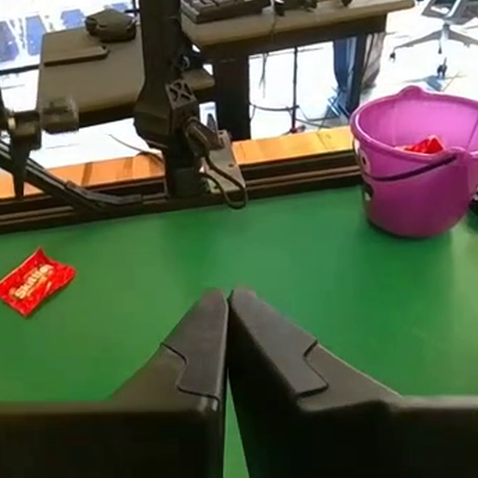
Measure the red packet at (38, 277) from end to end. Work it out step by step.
Real span ≈ 7.9 cm
Endpoints: (8, 304), (58, 261)
Apparent span = √((58 - 8)² + (304 - 261)²) = 66 px
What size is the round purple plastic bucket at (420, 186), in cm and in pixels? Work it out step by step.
Real span ≈ 18.1 cm
Endpoints: (369, 221), (454, 98)
Apparent span = √((454 - 369)² + (221 - 98)²) = 150 px
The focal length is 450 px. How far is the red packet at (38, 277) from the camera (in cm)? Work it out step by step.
Depth = focal length · real span / apparent span = 450 · 7.9 / 66 = 53.9 cm
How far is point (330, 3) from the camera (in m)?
0.903
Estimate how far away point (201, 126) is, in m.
0.603
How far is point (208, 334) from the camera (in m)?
0.078
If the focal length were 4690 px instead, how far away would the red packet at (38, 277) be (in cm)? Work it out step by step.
Depth = focal length · real span / apparent span = 4690 · 7.9 / 66 = 561.4 cm
